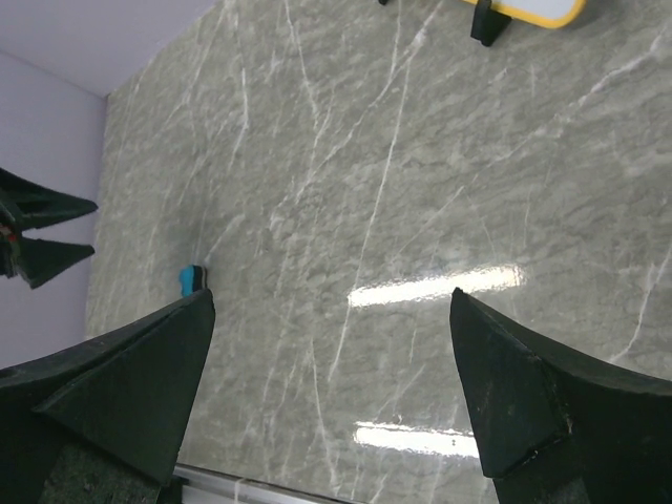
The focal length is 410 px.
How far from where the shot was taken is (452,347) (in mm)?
338

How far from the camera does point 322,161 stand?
0.463 meters

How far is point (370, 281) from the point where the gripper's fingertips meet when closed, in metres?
0.250

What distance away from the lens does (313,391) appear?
0.417 meters

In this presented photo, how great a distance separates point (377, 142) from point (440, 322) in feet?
0.629

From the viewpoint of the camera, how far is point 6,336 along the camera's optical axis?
0.711m

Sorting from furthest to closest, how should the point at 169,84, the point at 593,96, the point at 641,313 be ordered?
the point at 169,84 > the point at 593,96 > the point at 641,313

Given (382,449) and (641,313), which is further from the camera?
(382,449)

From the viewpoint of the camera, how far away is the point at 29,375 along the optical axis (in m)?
0.074

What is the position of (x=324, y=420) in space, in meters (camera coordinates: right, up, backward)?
(-0.019, -0.167, -0.403)

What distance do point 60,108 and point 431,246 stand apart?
0.876 meters

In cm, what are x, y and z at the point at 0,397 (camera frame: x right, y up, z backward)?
(-5.1, -2.2, -6.0)

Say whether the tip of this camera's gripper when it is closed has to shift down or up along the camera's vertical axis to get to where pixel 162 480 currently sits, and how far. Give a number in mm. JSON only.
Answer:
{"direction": "down", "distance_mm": 43}

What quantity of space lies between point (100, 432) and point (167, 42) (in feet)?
2.774

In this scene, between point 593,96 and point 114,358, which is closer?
point 114,358

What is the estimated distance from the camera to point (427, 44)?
402 millimetres

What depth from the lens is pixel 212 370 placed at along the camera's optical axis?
521 millimetres

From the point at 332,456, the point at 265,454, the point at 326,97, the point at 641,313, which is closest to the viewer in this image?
the point at 641,313

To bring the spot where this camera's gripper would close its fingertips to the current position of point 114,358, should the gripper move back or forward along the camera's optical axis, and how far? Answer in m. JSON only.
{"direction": "back", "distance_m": 0.062}

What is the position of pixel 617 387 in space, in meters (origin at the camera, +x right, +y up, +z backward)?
(0.044, -0.022, -0.065)

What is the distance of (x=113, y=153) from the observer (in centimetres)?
82.9

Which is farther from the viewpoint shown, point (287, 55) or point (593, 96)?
point (287, 55)

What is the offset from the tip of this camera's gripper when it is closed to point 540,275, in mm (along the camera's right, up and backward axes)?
(151, -1, -156)

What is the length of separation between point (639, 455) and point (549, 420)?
0.068ft

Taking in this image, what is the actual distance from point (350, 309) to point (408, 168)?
0.483ft

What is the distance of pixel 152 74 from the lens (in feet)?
2.549

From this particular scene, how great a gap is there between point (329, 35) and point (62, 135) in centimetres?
66.5
